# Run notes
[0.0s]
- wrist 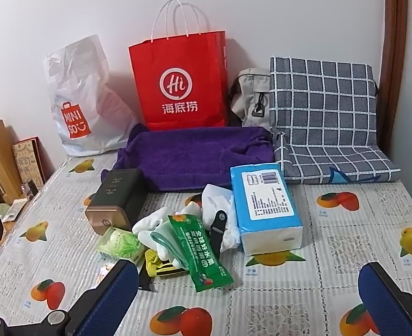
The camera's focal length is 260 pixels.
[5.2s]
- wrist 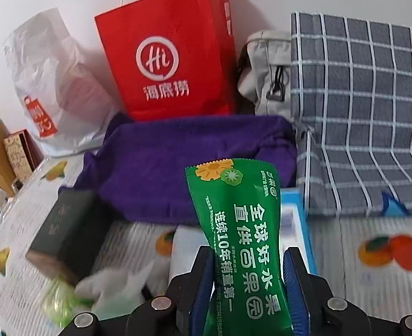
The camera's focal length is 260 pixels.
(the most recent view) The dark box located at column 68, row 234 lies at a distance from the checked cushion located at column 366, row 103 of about 18 inches.
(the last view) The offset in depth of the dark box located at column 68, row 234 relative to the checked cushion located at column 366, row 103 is -2 inches.
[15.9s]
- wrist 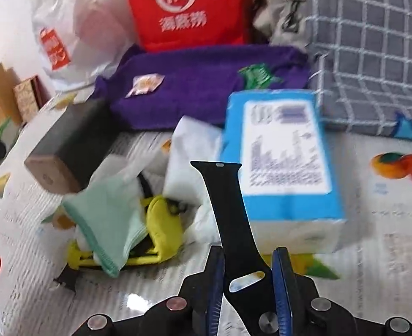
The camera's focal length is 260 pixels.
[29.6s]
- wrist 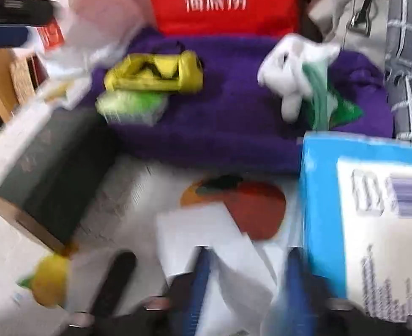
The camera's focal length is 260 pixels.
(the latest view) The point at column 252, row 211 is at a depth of 8 inches.
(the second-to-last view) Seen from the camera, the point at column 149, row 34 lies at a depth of 19 inches.
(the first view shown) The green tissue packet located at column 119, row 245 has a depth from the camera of 15 inches.
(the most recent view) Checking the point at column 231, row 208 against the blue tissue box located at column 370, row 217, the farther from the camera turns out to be the point at column 231, row 208.
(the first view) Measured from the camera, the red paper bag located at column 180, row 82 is 25 inches away.
